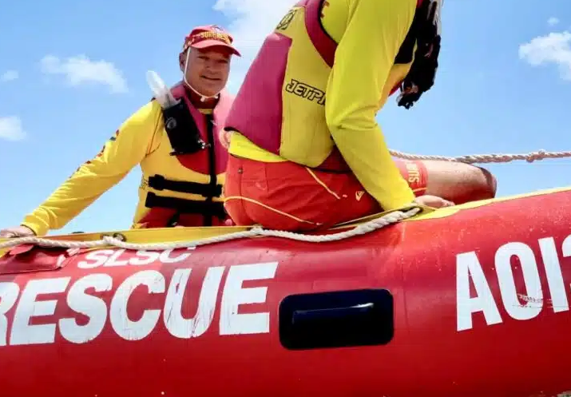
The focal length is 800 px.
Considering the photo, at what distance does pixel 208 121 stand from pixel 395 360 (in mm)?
2306

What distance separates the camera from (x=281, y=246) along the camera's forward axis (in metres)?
2.74

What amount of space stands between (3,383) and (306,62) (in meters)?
1.49

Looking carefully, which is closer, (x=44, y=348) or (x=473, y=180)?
(x=44, y=348)

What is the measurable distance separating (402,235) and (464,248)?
220 mm

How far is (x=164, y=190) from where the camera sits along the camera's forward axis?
441cm

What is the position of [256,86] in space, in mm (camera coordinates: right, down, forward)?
(-102, -399, 2869)

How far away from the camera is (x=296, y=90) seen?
2.73 metres

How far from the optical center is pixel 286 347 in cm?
253

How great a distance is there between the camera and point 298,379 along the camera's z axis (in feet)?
8.27

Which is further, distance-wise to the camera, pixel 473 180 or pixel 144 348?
pixel 473 180

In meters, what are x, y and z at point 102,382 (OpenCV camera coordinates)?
(-0.59, 0.60, 2.71)

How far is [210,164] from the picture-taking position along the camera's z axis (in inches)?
172

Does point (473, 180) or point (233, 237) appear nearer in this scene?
point (233, 237)

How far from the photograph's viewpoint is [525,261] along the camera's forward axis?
7.85 ft

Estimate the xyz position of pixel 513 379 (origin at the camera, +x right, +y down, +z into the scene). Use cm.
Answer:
(68, 54, 237)

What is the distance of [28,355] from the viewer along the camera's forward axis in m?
2.80

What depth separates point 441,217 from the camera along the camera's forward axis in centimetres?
266

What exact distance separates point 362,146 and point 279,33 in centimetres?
55

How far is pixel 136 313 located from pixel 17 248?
2.24 ft

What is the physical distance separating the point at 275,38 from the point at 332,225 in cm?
69
